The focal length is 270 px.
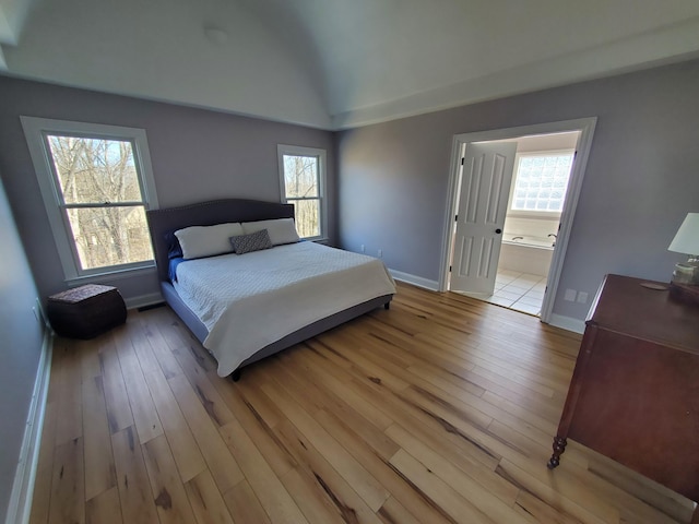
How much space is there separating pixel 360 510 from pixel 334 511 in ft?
0.39

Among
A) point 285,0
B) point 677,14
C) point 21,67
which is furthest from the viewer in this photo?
point 285,0

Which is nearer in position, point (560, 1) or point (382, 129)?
point (560, 1)

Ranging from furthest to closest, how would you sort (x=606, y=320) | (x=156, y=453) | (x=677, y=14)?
(x=677, y=14), (x=156, y=453), (x=606, y=320)

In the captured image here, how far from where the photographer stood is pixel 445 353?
2373 mm

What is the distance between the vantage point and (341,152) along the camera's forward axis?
4602 millimetres

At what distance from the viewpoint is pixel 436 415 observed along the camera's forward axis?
5.69 feet

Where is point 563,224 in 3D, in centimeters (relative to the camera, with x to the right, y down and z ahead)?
(209, -37, 265)

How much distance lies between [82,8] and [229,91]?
4.11 ft

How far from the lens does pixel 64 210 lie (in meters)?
2.67

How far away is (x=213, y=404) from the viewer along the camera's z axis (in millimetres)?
1814

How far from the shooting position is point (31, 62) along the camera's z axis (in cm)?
223

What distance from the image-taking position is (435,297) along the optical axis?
356cm

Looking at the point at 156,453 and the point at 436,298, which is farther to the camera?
the point at 436,298

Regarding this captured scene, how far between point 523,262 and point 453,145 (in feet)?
8.12

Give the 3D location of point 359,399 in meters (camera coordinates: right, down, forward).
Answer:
(0.07, 0.95, 1.87)

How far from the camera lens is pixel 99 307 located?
254 centimetres

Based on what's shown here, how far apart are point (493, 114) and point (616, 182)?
1308 mm

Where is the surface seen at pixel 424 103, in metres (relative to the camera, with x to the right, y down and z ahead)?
(0.89, -1.89, 3.22)

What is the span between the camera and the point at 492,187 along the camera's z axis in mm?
3248

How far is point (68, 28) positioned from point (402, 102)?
326 cm

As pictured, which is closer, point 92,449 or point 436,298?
point 92,449

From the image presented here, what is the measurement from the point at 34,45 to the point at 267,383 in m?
3.33
